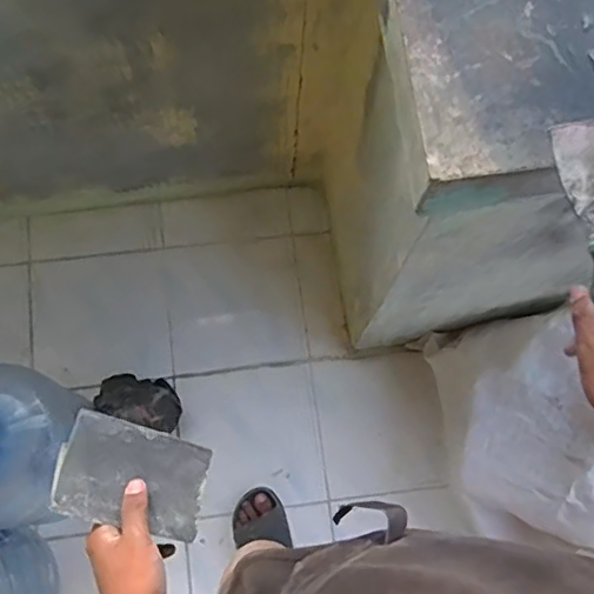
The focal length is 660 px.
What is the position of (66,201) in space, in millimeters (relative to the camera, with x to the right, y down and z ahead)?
(-522, -216, 1509)

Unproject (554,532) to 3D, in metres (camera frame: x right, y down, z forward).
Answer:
(0.461, 0.421, 1.181)

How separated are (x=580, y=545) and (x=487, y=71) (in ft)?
2.977

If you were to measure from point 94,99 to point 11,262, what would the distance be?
1.886ft

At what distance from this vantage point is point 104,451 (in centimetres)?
57.1

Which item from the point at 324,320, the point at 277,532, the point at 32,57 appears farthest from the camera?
the point at 324,320

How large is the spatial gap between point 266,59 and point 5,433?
75.0cm

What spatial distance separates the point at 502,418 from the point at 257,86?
0.773 m

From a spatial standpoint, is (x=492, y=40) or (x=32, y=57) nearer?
(x=492, y=40)

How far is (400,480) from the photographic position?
1.402 meters

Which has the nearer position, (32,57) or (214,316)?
(32,57)

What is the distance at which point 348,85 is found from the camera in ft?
4.026

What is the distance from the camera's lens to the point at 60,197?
149.0 centimetres

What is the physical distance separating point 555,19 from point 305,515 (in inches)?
41.94

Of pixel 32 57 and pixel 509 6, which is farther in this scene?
pixel 32 57

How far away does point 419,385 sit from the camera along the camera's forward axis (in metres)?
1.447

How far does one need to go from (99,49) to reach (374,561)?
3.011 feet

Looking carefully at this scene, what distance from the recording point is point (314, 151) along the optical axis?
151.1 cm

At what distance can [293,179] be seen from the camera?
158.6cm

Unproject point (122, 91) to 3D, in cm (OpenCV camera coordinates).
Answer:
(-30.5, -36.0, 117.0)

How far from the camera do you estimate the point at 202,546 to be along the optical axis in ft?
4.462

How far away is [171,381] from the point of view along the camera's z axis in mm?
1439

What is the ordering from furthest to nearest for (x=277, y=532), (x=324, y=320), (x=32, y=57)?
(x=324, y=320), (x=277, y=532), (x=32, y=57)
